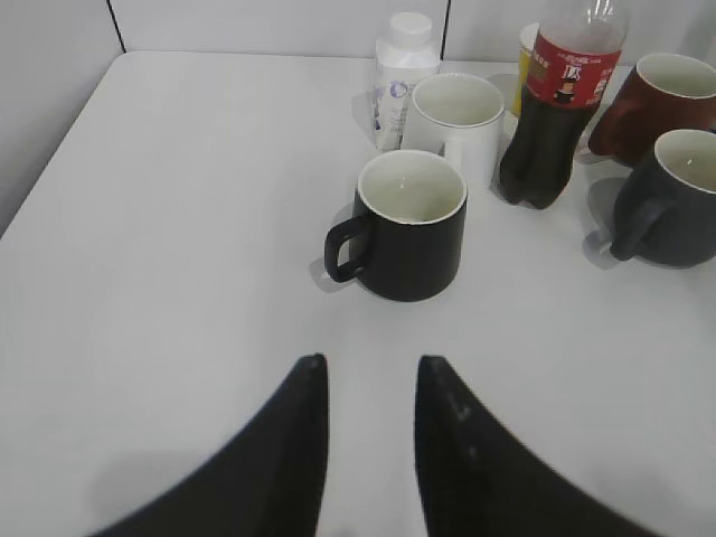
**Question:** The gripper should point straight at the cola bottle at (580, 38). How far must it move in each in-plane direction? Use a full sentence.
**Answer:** Lining up the fingers on the cola bottle means moving them 15.1 centimeters to the right and 7.4 centimeters up.

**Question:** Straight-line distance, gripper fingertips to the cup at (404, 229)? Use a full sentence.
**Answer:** From the end effector fingertips to the cup at (404, 229) it is 25.6 centimeters.

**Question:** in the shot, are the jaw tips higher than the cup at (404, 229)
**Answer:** No.

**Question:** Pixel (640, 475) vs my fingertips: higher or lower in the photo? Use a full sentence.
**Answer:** In the photo, pixel (640, 475) appears lower than the fingertips.

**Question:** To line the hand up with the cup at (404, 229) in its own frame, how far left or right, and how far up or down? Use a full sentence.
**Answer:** The in-plane displacement from the gripper axis to the cup at (404, 229) amounts to 2.6 centimeters to the right and 4.4 centimeters down.

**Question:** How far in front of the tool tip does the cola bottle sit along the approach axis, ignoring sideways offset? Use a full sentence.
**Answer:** Ignoring sideways offset, the cola bottle is ahead of the fingertips along the approach axis by 31.9 centimeters.

